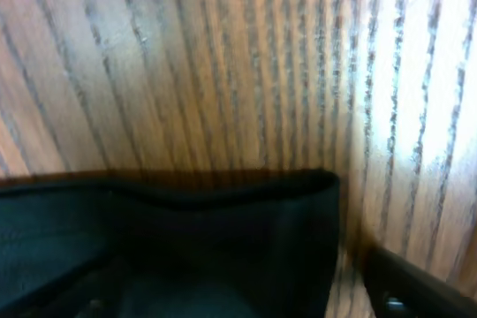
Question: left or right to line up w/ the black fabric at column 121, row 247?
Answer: left

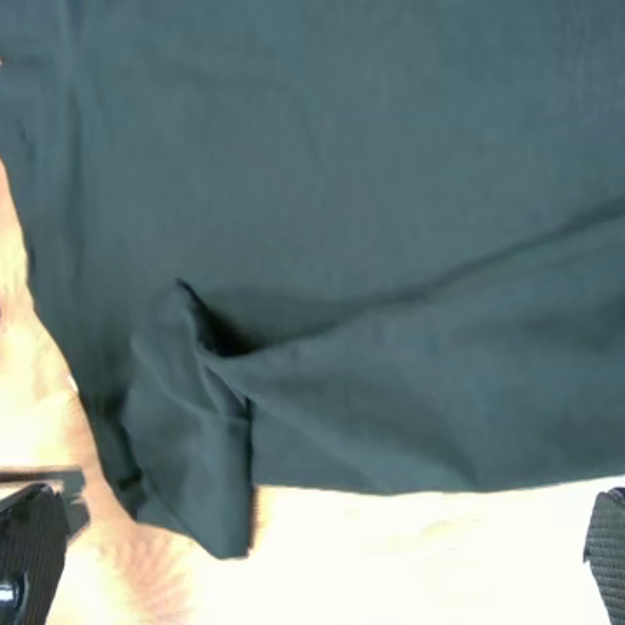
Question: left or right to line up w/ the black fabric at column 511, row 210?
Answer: right

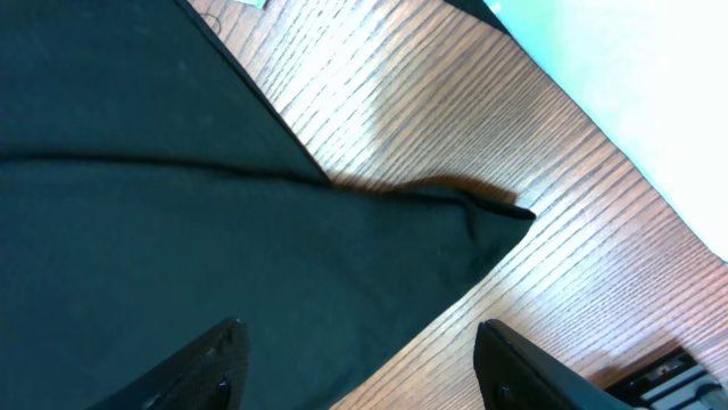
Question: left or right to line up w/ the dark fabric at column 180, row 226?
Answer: left

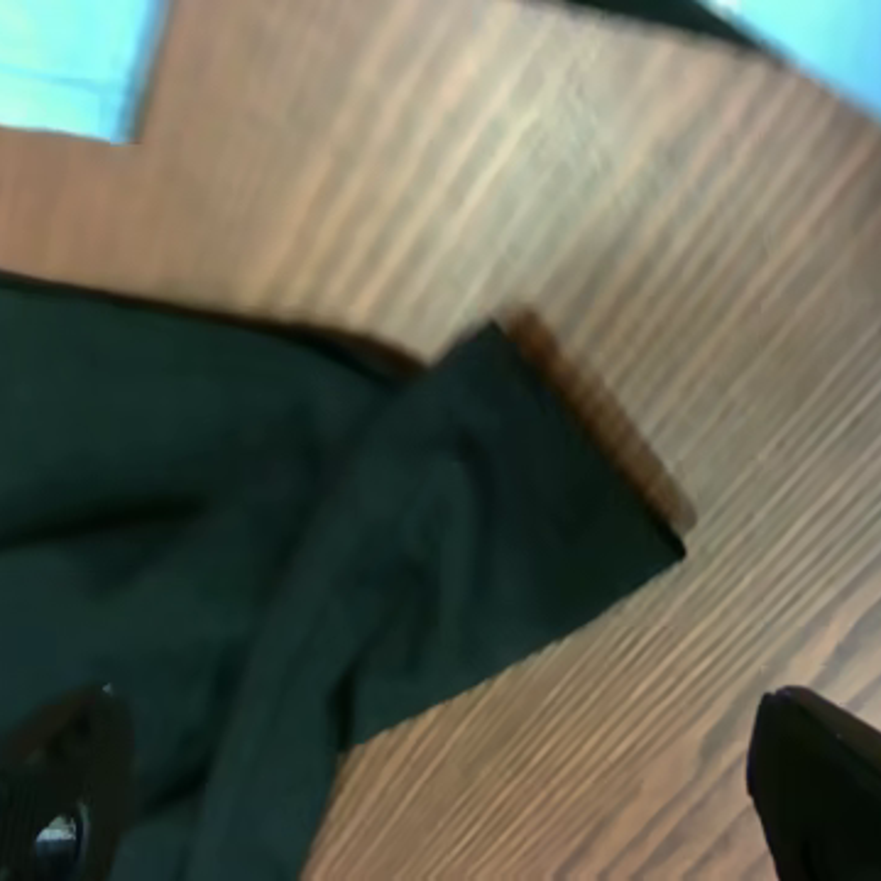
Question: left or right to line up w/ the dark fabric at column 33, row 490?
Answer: left

